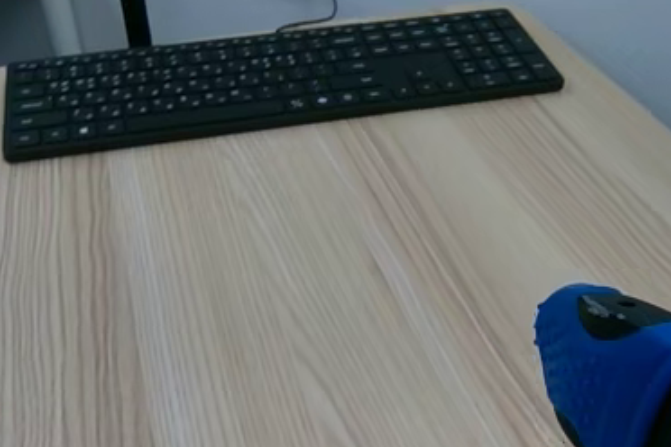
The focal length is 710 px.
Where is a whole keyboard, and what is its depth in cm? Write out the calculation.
Pixel: (271, 80)
Edge pixels: (5, 113), (536, 44)
Size in pixels = sqrt((536 - 5)**2 + (113 - 44)**2) = 535 px
Actual size ~ 41.3 cm
Distance = focal length * actual size / size in pixels = 710 * 41.3 / 535 = 54.8 cm
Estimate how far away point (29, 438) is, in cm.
32.8
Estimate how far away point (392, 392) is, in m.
0.347
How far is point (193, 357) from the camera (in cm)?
36.2
